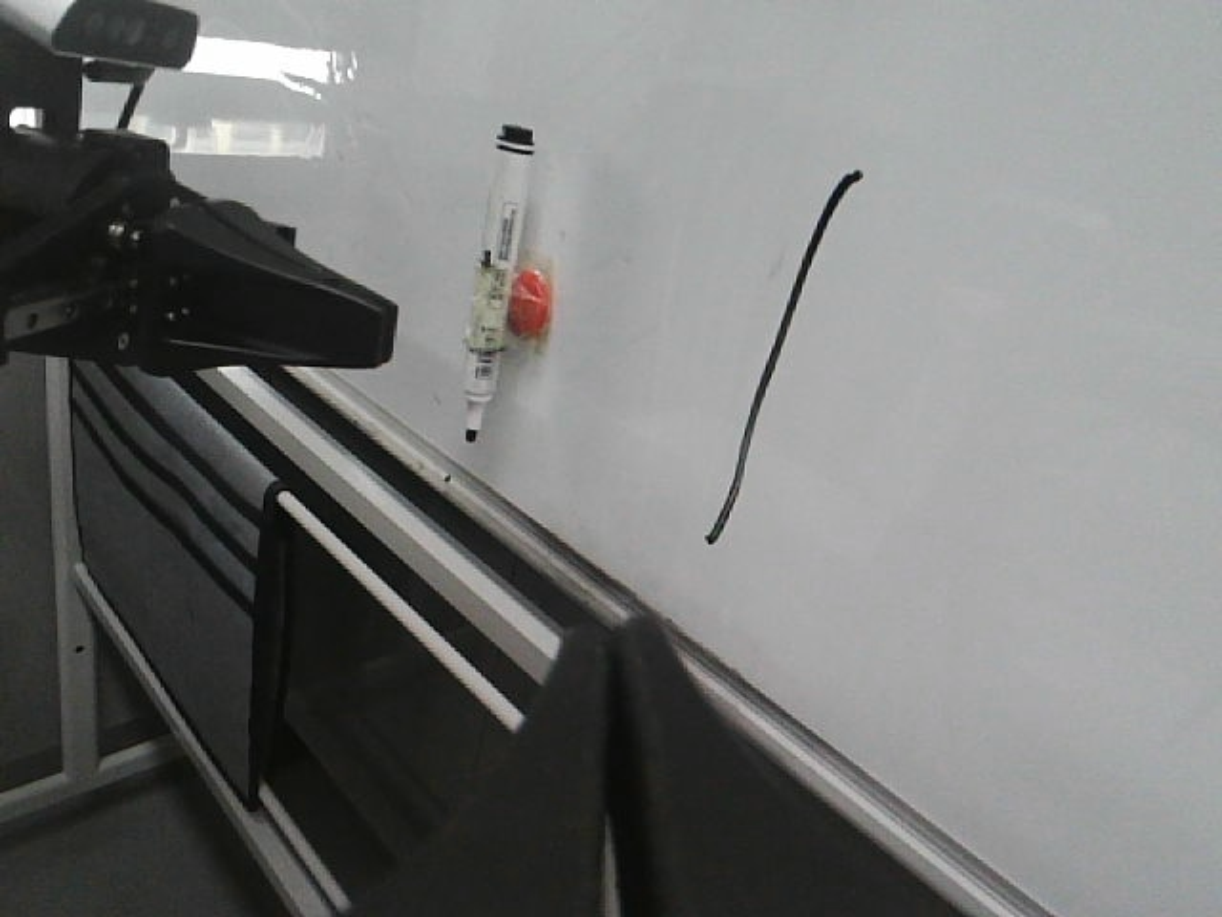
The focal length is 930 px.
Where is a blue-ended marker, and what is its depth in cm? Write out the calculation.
Pixel: (516, 144)
Edge pixels: (469, 442), (518, 127)
Apparent size = sqrt((518 - 469)^2 + (442 - 127)^2) = 319 px
Real size: about 13.7 cm
Depth = focal length * real size / apparent size = 930 * 13.7 / 319 = 39.9 cm
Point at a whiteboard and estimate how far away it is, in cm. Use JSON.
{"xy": [965, 572], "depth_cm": 28.0}
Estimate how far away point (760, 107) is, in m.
0.307
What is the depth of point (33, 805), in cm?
118.1
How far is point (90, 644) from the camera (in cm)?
111.3
